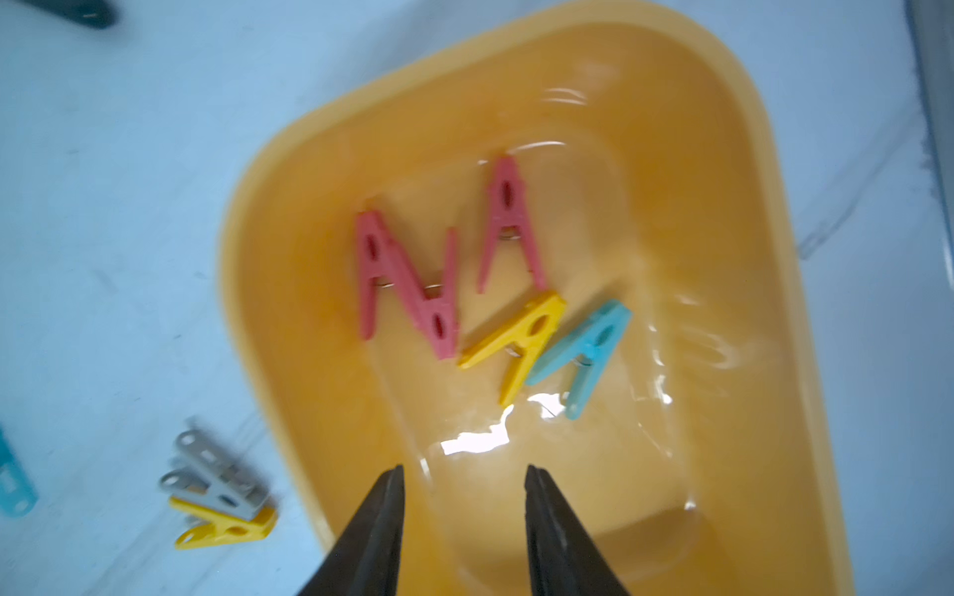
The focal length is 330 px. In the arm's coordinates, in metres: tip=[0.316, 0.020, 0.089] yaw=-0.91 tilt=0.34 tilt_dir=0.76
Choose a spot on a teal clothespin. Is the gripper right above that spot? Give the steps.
Teal clothespin: pixel (591, 342)
Where the gripper would land: (474, 387)
Gap right in the picture ≈ 0.053 m
Gap up in the picture ≈ 0.024 m
Picture right, in the arm's axes = (cos(yaw), sin(yaw)) = (cos(-0.91), sin(-0.91)) = (0.614, -0.790)
Picture up, in the arm's axes = (-sin(yaw), cos(yaw)) = (0.790, 0.614)
Move = gap right × picture right + gap up × picture up = 0.053 × (0.614, -0.790) + 0.024 × (0.790, 0.614) = (0.052, -0.027) m
New position = tip + move = (0.316, 0.020) + (0.052, -0.027) = (0.368, -0.007) m
Length of the move = √(0.052² + (-0.027)²) = 0.059 m
Lined up (within 0.02 m)? 0.059 ≥ 0.02, so no
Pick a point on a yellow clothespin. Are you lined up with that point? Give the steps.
Yellow clothespin: pixel (528, 330)
Where the gripper would land: (474, 387)
Gap right in the picture ≈ 0.025 m
Gap up in the picture ≈ 0.030 m
Picture right, in the arm's axes = (cos(yaw), sin(yaw)) = (cos(-0.91), sin(-0.91)) = (0.614, -0.790)
Picture up, in the arm's axes = (-sin(yaw), cos(yaw)) = (0.790, 0.614)
Move = gap right × picture right + gap up × picture up = 0.025 × (0.614, -0.790) + 0.030 × (0.790, 0.614) = (0.039, -0.001) m
New position = tip + move = (0.316, 0.020) + (0.039, -0.001) = (0.355, 0.019) m
Length of the move = √(0.039² + (-0.001)²) = 0.039 m
Lined up (within 0.02 m)? 0.039 ≥ 0.02, so no
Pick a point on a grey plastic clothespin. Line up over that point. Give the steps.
Grey plastic clothespin: pixel (210, 483)
Where the gripper would land: (474, 387)
Gap right in the picture ≈ -0.142 m
Gap up in the picture ≈ -0.053 m
Picture right, in the arm's axes = (cos(yaw), sin(yaw)) = (cos(-0.91), sin(-0.91)) = (0.614, -0.790)
Picture up, in the arm's axes = (-sin(yaw), cos(yaw)) = (0.790, 0.614)
Move = gap right × picture right + gap up × picture up = -0.142 × (0.614, -0.790) + (-0.053) × (0.790, 0.614) = (-0.129, 0.080) m
New position = tip + move = (0.316, 0.020) + (-0.129, 0.080) = (0.187, 0.100) m
Length of the move = √((-0.129)² + 0.080²) = 0.152 m
Lined up to begin with (within 0.02 m)? 0.152 ≥ 0.02, so no
